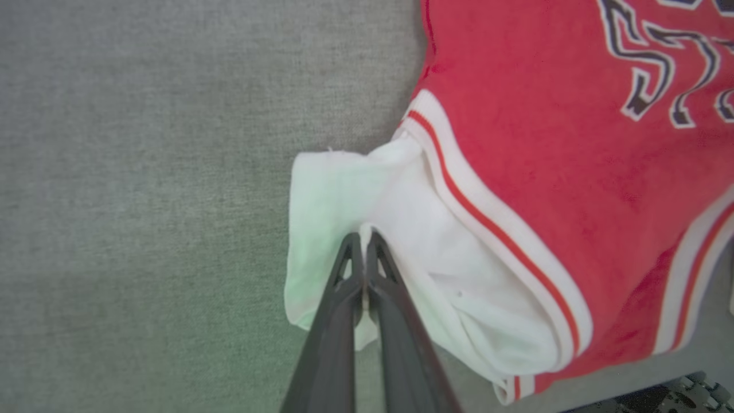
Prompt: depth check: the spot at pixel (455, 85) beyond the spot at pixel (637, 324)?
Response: No.

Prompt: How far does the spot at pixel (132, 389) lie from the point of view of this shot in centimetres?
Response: 11.6 cm.

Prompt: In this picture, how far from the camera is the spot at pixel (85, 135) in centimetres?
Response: 10.6 cm.

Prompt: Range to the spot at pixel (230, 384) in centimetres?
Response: 12.6 cm.

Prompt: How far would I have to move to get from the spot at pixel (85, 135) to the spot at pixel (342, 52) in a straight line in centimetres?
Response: 10.8 cm.

